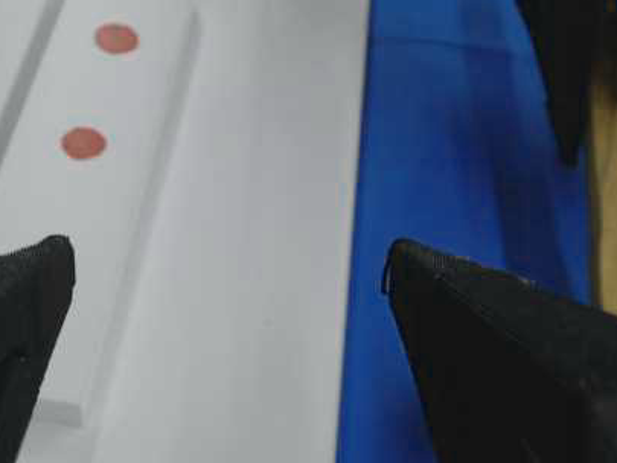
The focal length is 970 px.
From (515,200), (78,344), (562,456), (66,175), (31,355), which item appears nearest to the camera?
(562,456)

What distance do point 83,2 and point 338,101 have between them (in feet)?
0.41

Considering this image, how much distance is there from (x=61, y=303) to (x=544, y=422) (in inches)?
3.43

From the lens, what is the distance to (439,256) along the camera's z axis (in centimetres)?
15.1

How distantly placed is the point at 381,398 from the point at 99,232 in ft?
0.40

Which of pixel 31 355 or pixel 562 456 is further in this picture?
pixel 31 355

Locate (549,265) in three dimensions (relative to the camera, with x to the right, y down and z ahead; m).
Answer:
(0.099, 0.014, 0.411)

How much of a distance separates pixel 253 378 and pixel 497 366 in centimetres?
24.8

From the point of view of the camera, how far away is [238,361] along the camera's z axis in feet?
1.18

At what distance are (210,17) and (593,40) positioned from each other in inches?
7.31

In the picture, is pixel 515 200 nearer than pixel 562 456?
No

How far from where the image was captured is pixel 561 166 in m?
0.45

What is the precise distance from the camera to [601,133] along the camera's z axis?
1.209 ft

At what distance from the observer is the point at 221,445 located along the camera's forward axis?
13.39 inches

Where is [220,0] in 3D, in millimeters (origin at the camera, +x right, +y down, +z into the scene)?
(-43, -114, 474)

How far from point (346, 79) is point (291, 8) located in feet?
0.17

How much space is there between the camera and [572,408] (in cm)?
9.5

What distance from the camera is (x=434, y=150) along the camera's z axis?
439 millimetres

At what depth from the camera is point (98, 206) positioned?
370 mm

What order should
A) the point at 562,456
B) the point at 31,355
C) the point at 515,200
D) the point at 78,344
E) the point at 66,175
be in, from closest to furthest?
1. the point at 562,456
2. the point at 31,355
3. the point at 78,344
4. the point at 66,175
5. the point at 515,200

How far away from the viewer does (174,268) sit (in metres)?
0.38

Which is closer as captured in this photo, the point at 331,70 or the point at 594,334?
the point at 594,334

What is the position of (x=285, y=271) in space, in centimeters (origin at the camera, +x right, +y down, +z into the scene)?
(-0.9, 1.6, 38.7)
